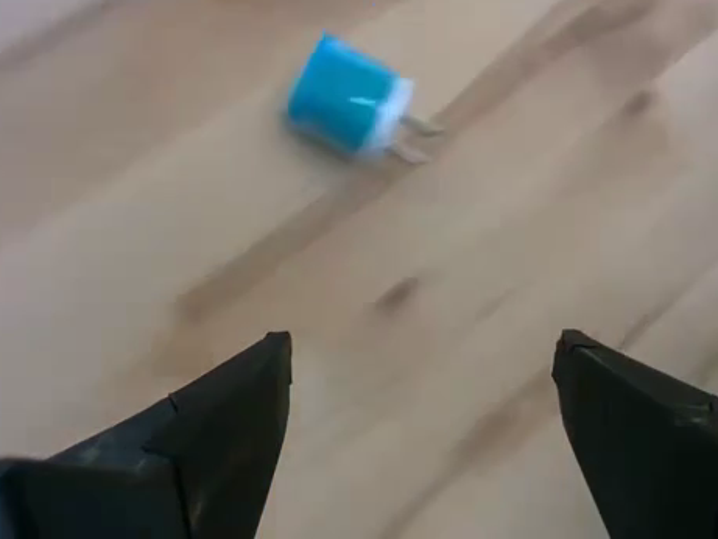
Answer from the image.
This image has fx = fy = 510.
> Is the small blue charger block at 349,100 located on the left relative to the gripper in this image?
Yes
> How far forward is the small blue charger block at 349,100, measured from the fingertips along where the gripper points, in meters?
0.068
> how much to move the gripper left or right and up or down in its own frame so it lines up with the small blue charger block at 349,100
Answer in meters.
left by 0.020 and up by 0.050
